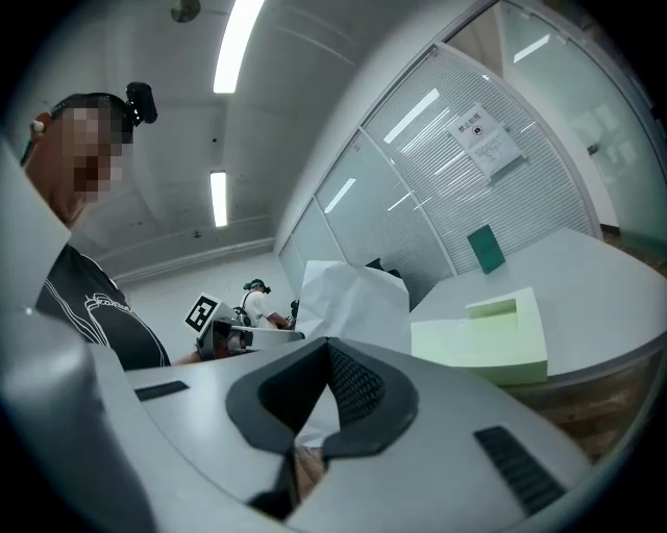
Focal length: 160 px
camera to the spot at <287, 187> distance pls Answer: Roughly 2.79 m from the viewpoint.
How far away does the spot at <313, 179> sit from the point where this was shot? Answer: It's about 2.14 m away.
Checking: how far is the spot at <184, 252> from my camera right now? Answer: Roughly 3.09 m from the viewpoint.
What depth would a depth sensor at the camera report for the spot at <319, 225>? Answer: Roughly 2.34 m from the viewpoint.
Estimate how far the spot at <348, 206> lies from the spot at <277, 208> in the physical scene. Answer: My estimate is 2.16 m.
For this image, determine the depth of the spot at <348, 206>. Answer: 1.82 m from the camera.
